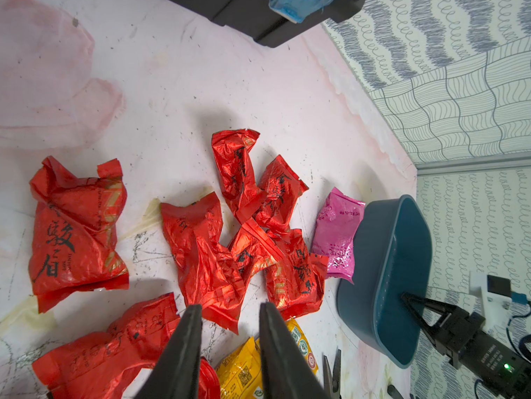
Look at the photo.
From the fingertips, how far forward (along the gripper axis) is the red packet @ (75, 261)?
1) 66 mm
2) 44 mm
2) 44 mm
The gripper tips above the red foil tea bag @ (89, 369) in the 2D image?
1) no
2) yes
2) yes
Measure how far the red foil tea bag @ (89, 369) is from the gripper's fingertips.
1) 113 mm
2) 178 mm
1) 113 mm
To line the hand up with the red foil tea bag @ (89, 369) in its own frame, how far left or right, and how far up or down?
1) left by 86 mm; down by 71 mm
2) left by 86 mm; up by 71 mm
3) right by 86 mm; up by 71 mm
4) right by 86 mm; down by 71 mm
1) left by 86 mm; down by 71 mm
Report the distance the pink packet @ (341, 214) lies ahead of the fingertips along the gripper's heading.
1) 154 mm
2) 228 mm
2) 228 mm
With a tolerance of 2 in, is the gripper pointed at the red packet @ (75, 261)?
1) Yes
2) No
2) No
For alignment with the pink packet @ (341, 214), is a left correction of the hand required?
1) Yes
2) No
2) No
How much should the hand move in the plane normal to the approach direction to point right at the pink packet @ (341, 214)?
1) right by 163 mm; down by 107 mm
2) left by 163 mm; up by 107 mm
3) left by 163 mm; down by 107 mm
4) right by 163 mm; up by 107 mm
1) right by 163 mm; down by 107 mm
